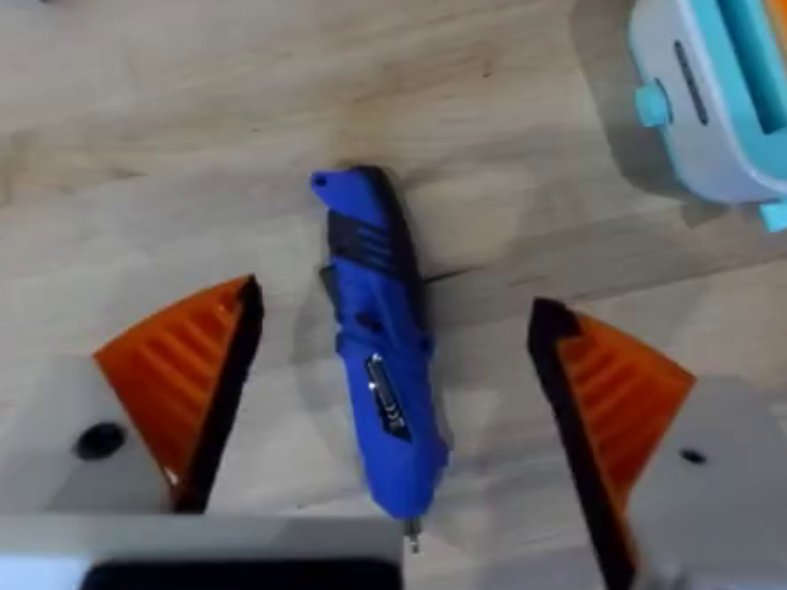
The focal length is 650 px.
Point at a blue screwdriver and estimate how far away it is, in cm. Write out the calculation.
Position in the image: (372, 279)
Opposite edges: (348, 169), (422, 515)
Apparent size = sqrt((422 - 348)^2 + (515 - 169)^2) = 354 px
Actual size: about 19.8 cm
Depth = focal length * actual size / apparent size = 650 * 19.8 / 354 = 36.4 cm
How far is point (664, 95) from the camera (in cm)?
34.2
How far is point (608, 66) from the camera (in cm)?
38.5
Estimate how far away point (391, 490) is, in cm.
35.7
